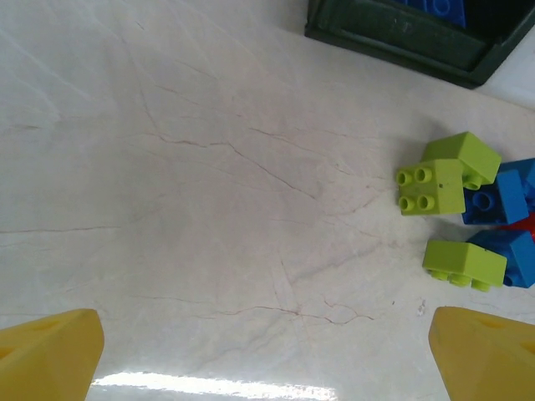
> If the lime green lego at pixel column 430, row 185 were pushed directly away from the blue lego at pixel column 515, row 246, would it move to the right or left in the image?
left
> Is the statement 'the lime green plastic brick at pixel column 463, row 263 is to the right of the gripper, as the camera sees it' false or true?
true
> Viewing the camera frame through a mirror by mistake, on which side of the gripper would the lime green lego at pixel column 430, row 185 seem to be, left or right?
left
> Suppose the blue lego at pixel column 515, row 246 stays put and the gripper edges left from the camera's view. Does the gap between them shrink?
no
